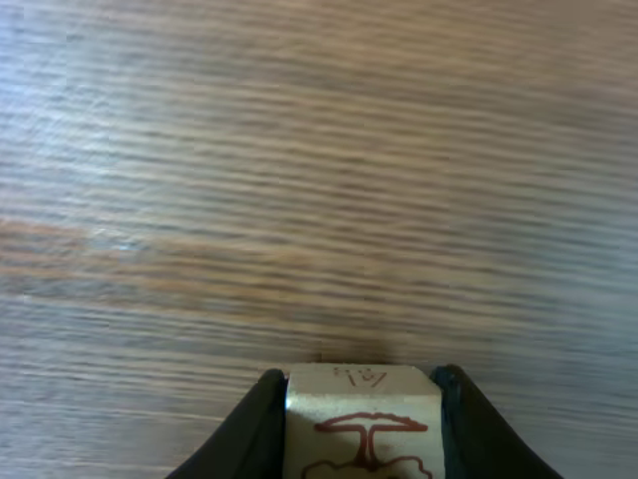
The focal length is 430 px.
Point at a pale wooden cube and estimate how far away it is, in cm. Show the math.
Pixel: (362, 431)
Endpoints: (286, 421), (440, 421)
Size in the image = 440 - 286 = 154 px
Actual size ≈ 2.8 cm
Depth = focal length · actual size / size in the image = 430 · 2.8 / 154 = 7.8 cm
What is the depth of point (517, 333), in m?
0.12
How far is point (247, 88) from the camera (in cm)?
10.3
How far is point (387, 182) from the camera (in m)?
0.11
